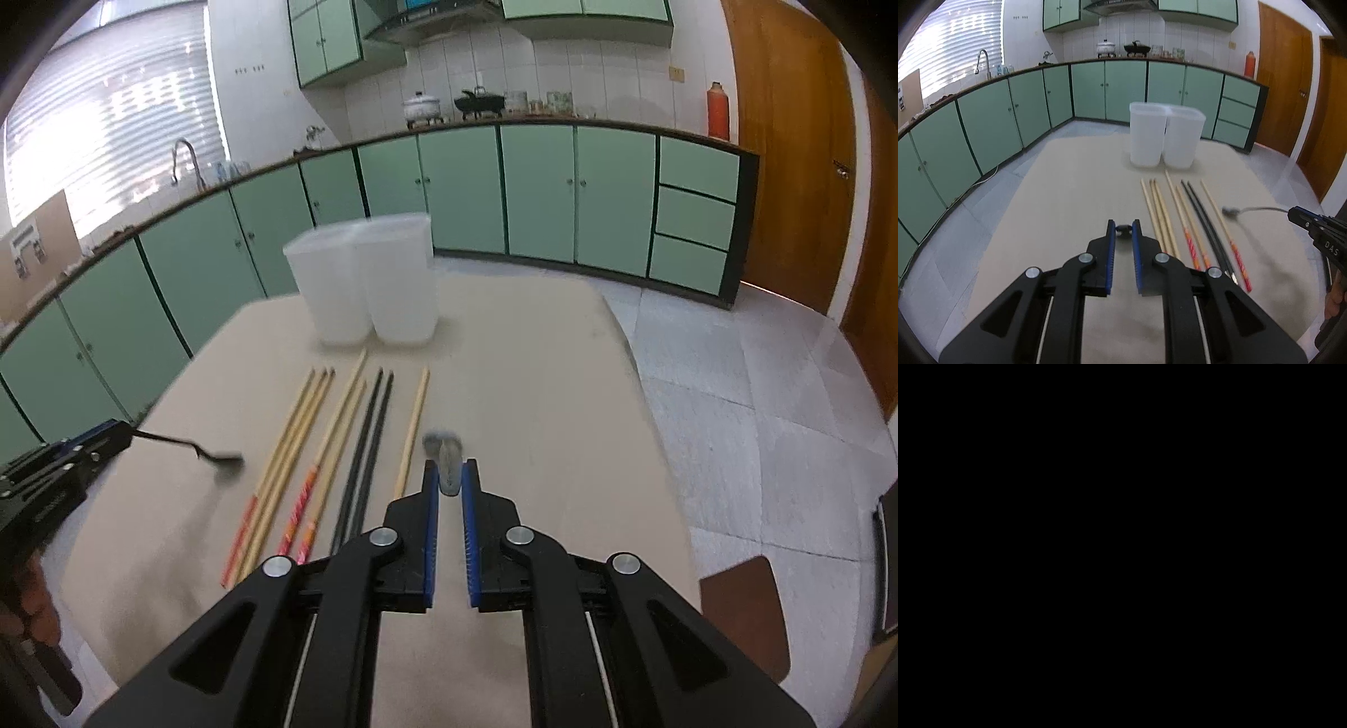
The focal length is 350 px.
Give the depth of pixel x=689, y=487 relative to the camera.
about 26.9 inches
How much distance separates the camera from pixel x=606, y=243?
about 55.3 inches
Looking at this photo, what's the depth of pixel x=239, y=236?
about 50.7 inches
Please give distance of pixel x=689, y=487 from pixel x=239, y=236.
about 76.4 inches
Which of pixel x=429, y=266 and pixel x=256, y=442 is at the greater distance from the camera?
pixel x=429, y=266
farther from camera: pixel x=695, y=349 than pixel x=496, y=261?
no
